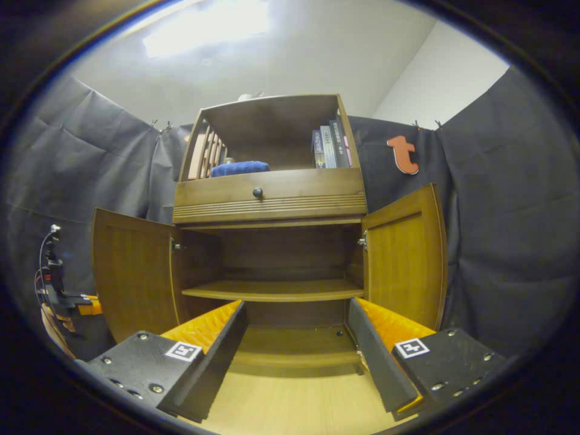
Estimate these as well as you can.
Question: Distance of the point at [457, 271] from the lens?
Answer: The point at [457, 271] sits about 29.8 inches away.

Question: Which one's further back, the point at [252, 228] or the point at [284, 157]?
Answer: Farther: the point at [284, 157]

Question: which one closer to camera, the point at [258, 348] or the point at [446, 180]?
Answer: Should be the point at [258, 348].

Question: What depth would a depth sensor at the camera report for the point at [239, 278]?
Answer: It's roughly 33.0 inches from the lens.

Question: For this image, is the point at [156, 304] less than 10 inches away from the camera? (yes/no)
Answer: no

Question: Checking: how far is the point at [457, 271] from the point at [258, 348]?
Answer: Just about 43.8 inches.

